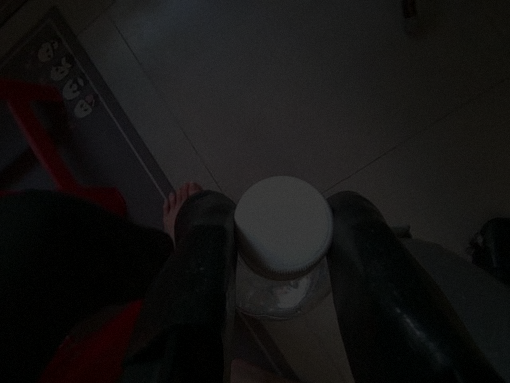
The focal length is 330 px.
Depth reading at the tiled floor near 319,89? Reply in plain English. Approximately 646 mm.
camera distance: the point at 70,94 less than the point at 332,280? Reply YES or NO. NO
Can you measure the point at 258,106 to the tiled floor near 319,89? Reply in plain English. About 125 mm apart.
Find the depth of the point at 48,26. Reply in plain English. It's 730 mm away.
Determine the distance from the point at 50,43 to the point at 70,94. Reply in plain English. My estimate is 126 mm.
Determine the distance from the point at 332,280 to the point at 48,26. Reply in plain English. That's roughly 905 mm.
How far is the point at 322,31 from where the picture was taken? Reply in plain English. About 635 mm.
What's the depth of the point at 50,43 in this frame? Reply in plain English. Looks like 732 mm.
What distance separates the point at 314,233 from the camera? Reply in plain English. 84 mm from the camera.
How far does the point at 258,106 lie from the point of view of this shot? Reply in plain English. It's about 669 mm away.
